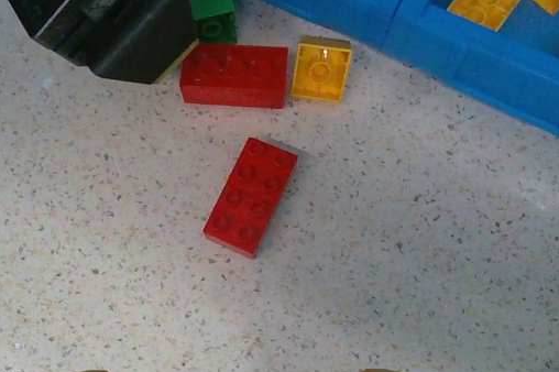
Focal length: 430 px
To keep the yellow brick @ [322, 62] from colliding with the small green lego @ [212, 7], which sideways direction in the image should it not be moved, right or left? left
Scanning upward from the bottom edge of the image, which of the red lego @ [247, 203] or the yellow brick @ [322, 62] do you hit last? the yellow brick
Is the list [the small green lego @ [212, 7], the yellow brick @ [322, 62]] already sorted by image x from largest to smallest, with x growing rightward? no
